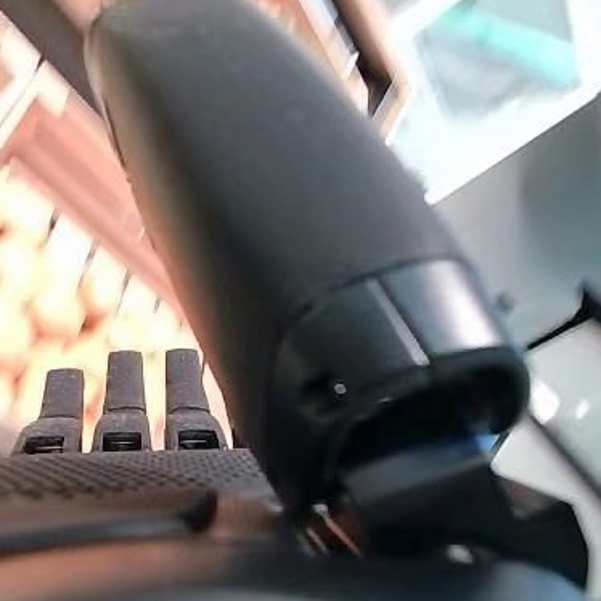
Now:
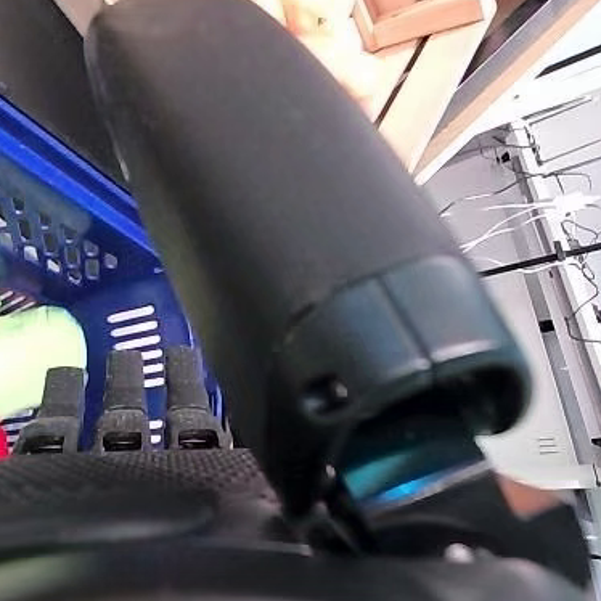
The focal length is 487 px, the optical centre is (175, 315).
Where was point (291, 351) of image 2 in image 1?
on the gripper
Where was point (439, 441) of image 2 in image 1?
on the gripper
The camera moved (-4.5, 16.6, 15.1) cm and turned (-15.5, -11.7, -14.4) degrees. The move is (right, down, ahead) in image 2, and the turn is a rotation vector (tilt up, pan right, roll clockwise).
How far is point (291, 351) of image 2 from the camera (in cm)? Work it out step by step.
Match in image 1: it moves with the camera, so can't triangulate
Depth ≈ 5.4 cm
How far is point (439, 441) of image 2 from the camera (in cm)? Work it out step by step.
Match in image 1: it moves with the camera, so can't triangulate
Depth ≈ 5.7 cm
